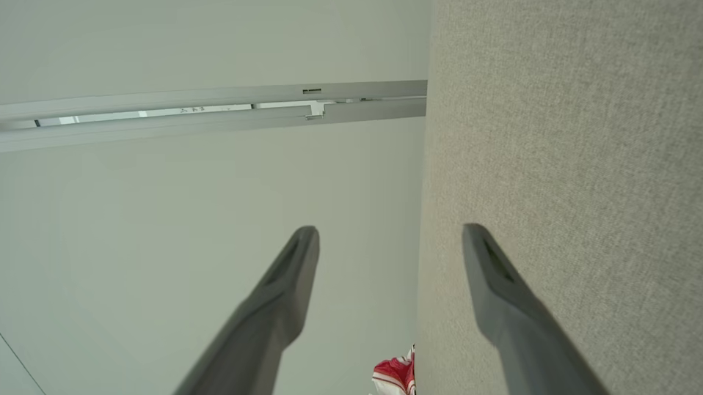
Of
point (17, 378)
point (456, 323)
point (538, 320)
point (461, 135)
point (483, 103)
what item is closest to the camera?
point (538, 320)

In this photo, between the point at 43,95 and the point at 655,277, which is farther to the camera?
the point at 43,95

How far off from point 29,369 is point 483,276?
117.6 centimetres

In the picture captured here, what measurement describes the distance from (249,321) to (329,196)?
0.686 metres

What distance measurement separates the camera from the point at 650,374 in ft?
0.463

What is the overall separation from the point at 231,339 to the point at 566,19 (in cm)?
20.6

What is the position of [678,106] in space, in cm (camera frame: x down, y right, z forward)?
(-3.4, 12.2, 12.4)

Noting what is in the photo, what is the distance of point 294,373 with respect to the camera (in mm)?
982

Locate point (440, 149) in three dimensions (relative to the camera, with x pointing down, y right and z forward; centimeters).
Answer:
(-4.9, 9.1, 36.2)

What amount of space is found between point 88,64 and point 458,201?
0.649 meters

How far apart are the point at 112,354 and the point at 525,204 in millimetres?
1013

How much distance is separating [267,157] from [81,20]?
13.96 inches

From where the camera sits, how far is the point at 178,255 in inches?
30.84

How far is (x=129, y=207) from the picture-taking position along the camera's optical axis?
0.725 m

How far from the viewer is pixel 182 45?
62.0cm

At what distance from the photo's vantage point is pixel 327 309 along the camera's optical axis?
35.33 inches

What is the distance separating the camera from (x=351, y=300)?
893 mm

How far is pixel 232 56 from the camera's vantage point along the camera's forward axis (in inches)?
24.99

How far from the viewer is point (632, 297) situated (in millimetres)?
149

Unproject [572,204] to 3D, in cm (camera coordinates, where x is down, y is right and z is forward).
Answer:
(0.3, 11.5, 17.9)

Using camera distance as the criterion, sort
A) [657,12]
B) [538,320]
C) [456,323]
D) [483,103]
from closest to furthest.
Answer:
1. [538,320]
2. [657,12]
3. [483,103]
4. [456,323]

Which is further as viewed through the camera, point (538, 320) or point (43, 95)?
point (43, 95)

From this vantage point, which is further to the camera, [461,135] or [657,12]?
[461,135]
